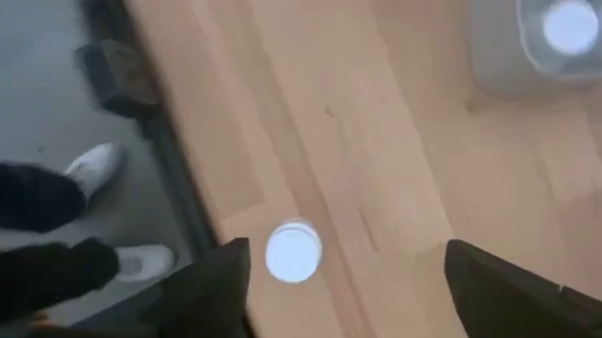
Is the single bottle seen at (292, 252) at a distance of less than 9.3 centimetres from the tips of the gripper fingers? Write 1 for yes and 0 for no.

0

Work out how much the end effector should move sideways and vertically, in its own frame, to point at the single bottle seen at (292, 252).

left: 2.5 centimetres; down: 6.2 centimetres

